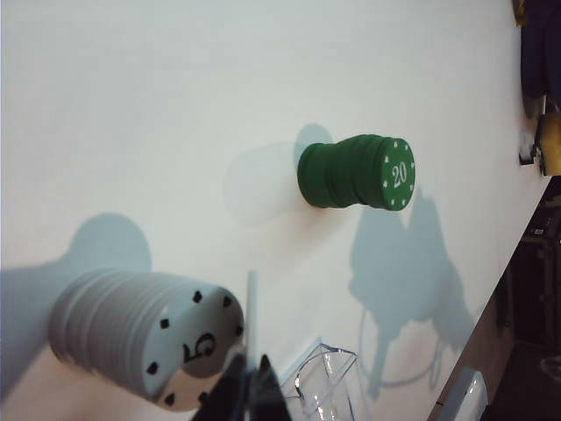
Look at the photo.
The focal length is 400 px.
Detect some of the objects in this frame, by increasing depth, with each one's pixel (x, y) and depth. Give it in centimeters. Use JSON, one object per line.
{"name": "white poker chip stack", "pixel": [156, 336], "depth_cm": 11.1}
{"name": "green poker chip stack", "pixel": [374, 171], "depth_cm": 19.9}
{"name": "clear plastic container", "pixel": [326, 385], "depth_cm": 26.8}

